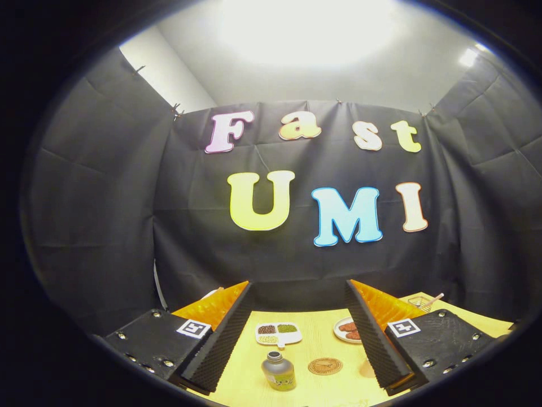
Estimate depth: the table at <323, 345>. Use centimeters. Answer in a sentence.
The table at <323, 345> has a depth from the camera of 37.1 cm.
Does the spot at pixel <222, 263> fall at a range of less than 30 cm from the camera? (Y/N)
N
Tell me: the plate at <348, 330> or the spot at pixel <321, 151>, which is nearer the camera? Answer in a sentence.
Out of the plate at <348, 330> and the spot at pixel <321, 151>, closest to the camera is the plate at <348, 330>.
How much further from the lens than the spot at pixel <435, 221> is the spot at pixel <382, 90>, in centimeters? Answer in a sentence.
The depth of the spot at pixel <382, 90> exceeds that of the spot at pixel <435, 221> by 69.4 cm.
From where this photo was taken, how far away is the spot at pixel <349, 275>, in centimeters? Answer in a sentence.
Seen from the camera, the spot at pixel <349, 275> lies at a depth of 69.1 cm.
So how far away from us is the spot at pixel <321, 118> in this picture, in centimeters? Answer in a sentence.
The spot at pixel <321, 118> appears at a camera distance of 92.4 cm.
